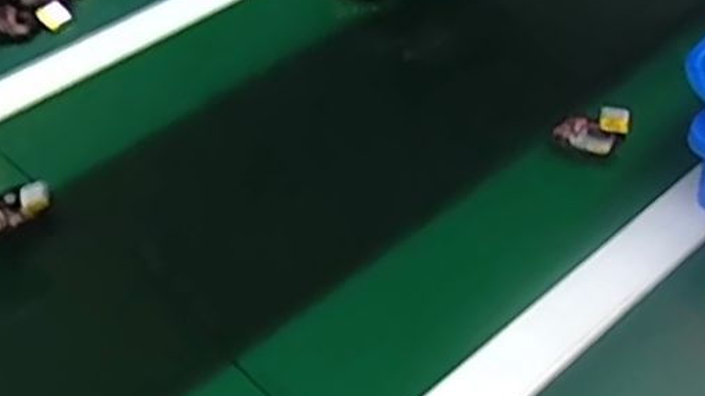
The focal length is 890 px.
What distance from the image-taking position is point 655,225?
55.6 centimetres

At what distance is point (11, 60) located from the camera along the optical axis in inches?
29.57

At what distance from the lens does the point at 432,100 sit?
0.957 m

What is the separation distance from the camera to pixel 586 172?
0.603 meters

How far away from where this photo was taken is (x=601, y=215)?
0.615 metres

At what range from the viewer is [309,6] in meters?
0.809

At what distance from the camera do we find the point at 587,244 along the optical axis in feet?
2.073

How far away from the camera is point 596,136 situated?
61.6cm

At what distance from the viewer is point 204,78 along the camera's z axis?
889mm
